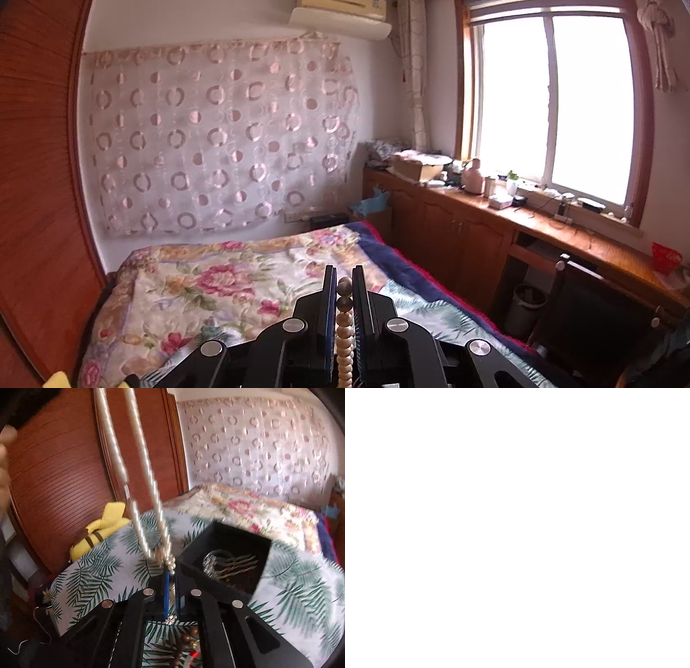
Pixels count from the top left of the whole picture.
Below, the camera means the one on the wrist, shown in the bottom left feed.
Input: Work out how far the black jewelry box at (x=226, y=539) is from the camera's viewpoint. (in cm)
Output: Approximately 25.4 cm.
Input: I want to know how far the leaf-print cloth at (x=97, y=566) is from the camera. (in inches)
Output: Approximately 11.3 in.
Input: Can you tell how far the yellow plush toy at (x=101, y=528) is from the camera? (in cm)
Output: Approximately 59.9 cm.
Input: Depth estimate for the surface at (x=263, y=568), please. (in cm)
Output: Approximately 15.0 cm.
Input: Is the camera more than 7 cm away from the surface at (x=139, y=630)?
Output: Nope.
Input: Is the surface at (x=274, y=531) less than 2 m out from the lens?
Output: Yep.
